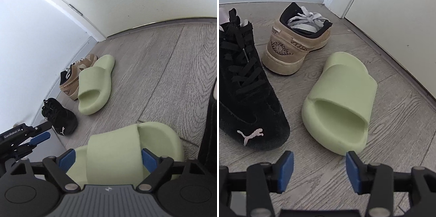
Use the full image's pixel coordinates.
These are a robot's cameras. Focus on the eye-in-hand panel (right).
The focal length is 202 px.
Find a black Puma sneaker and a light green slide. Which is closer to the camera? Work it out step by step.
Black Puma sneaker: at (236, 82), depth: about 21.5 cm
Light green slide: at (341, 104), depth: about 27.5 cm
Depths: 21.5 < 27.5
Answer: black Puma sneaker
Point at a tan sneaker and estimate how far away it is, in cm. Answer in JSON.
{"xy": [294, 44], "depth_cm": 30.0}
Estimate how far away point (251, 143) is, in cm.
21.6
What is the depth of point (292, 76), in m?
0.361
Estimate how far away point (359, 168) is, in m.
0.100
